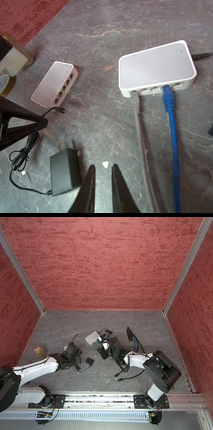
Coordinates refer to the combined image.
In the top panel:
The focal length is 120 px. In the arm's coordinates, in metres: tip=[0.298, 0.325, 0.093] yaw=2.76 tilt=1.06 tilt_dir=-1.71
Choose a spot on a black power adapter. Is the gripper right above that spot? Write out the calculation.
Black power adapter: pixel (65, 171)
Where the gripper would land: (123, 174)
Offset right in the image ~ -0.077 m
Offset up in the image ~ 0.005 m
Image right, in the arm's axes = (cos(yaw), sin(yaw)) = (cos(2.76), sin(2.76)) = (-0.928, 0.372)
Image up, in the arm's axes = (-sin(yaw), cos(yaw)) = (-0.372, -0.928)
Move = offset right * image right + offset up * image up = -0.077 * (-0.928, 0.372) + 0.005 * (-0.372, -0.928) = (0.070, -0.033) m
Goal = tip + move = (0.298, 0.325) + (0.070, -0.033) = (0.368, 0.292) m
Length of the move = sqrt(0.070**2 + (-0.033)**2) = 0.077 m
Lined up (within 0.02 m)? 0.077 >= 0.02, so no
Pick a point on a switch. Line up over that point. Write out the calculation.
Switch: pixel (55, 84)
Where the gripper would land: (123, 174)
Offset right in the image ~ -0.124 m
Offset up in the image ~ 0.158 m
Image right, in the arm's axes = (cos(yaw), sin(yaw)) = (cos(2.76), sin(2.76)) = (-0.928, 0.372)
Image up, in the arm's axes = (-sin(yaw), cos(yaw)) = (-0.372, -0.928)
Move = offset right * image right + offset up * image up = -0.124 * (-0.928, 0.372) + 0.158 * (-0.372, -0.928) = (0.056, -0.193) m
Goal = tip + move = (0.298, 0.325) + (0.056, -0.193) = (0.354, 0.132) m
Length of the move = sqrt(0.056**2 + (-0.193)**2) = 0.201 m
Lined up before the move (within 0.02 m)? 0.201 >= 0.02, so no
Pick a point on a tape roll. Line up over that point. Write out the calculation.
Tape roll: pixel (1, 84)
Where the gripper would land: (123, 174)
Offset right in the image ~ -0.353 m
Offset up in the image ~ 0.235 m
Image right, in the arm's axes = (cos(yaw), sin(yaw)) = (cos(2.76), sin(2.76)) = (-0.928, 0.372)
Image up, in the arm's axes = (-sin(yaw), cos(yaw)) = (-0.372, -0.928)
Move = offset right * image right + offset up * image up = -0.353 * (-0.928, 0.372) + 0.235 * (-0.372, -0.928) = (0.240, -0.349) m
Goal = tip + move = (0.298, 0.325) + (0.240, -0.349) = (0.538, -0.024) m
Length of the move = sqrt(0.240**2 + (-0.349)**2) = 0.424 m
Lined up before the move (within 0.02 m)? 0.424 >= 0.02, so no
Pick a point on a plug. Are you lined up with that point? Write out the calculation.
Plug: pixel (60, 110)
Where the gripper would land: (123, 174)
Offset right in the image ~ -0.114 m
Offset up in the image ~ 0.106 m
Image right, in the arm's axes = (cos(yaw), sin(yaw)) = (cos(2.76), sin(2.76)) = (-0.928, 0.372)
Image up, in the arm's axes = (-sin(yaw), cos(yaw)) = (-0.372, -0.928)
Move = offset right * image right + offset up * image up = -0.114 * (-0.928, 0.372) + 0.106 * (-0.372, -0.928) = (0.066, -0.141) m
Goal = tip + move = (0.298, 0.325) + (0.066, -0.141) = (0.364, 0.184) m
Length of the move = sqrt(0.066**2 + (-0.141)**2) = 0.156 m
Lined up (within 0.02 m)? 0.156 >= 0.02, so no
